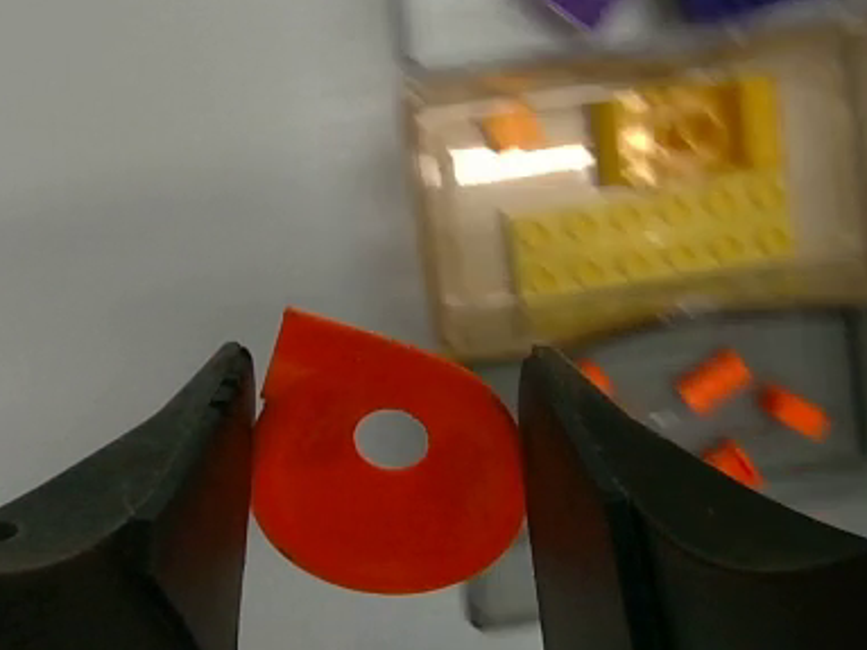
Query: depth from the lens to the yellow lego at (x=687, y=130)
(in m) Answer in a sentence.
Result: In camera coordinates, the yellow lego at (x=687, y=130) has a depth of 0.293 meters.
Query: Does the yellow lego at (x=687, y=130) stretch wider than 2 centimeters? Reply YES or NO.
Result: YES
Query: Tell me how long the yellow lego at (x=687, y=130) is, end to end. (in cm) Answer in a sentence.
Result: Measured along its longest side, the yellow lego at (x=687, y=130) is about 5.9 centimeters.
